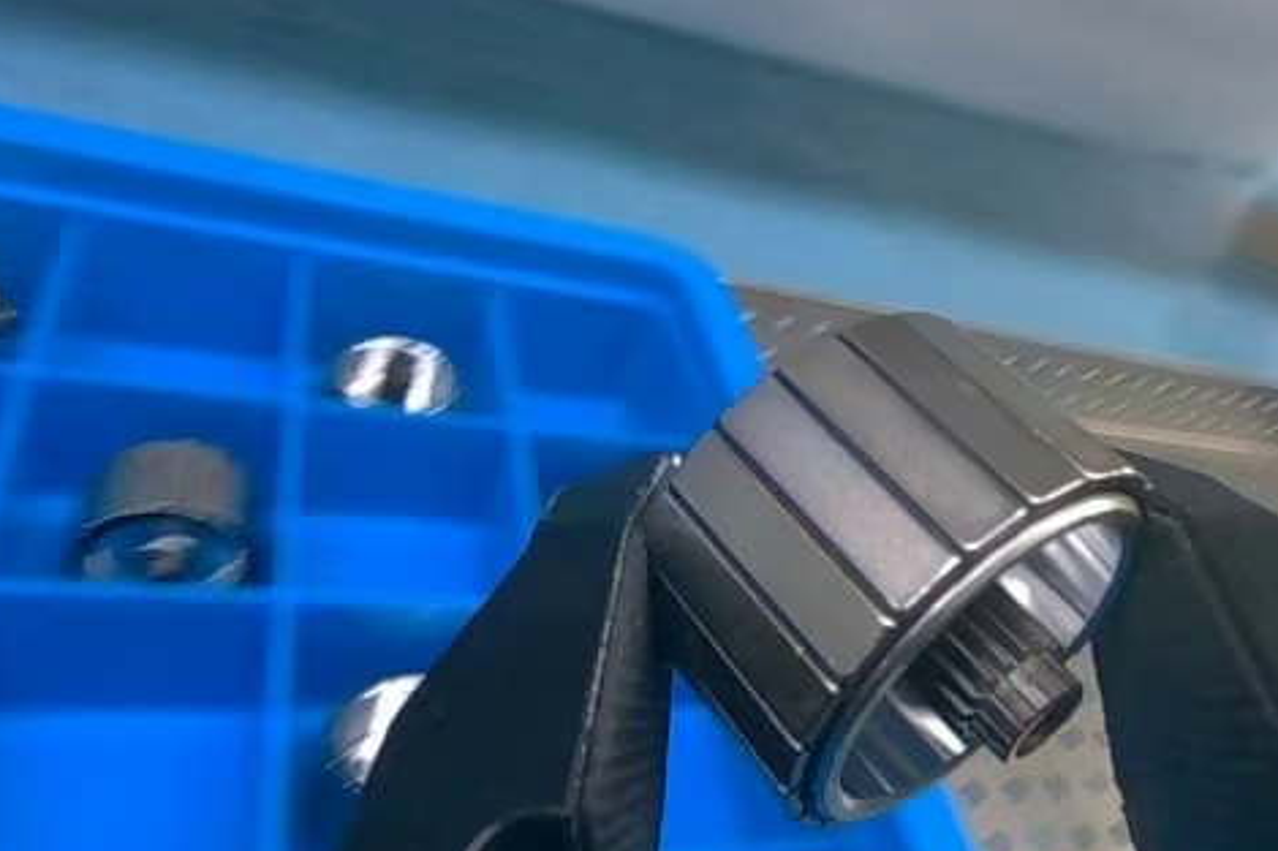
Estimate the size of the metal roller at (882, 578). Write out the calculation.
True size ≈ 3.7 cm
Endpoints: (724, 714), (1067, 420)
Apparent size = √((1067 - 724)² + (714 - 420)²) = 452 px
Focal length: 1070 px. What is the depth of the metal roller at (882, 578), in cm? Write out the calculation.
Depth = focal length · true size / apparent size = 1070 · 3.7 / 452 = 8.8 cm
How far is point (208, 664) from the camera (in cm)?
19.2
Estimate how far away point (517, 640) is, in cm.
7.1
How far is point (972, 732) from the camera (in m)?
0.091
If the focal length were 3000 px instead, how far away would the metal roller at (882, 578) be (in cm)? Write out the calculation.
Depth = focal length · true size / apparent size = 3000 · 3.7 / 452 = 24.6 cm
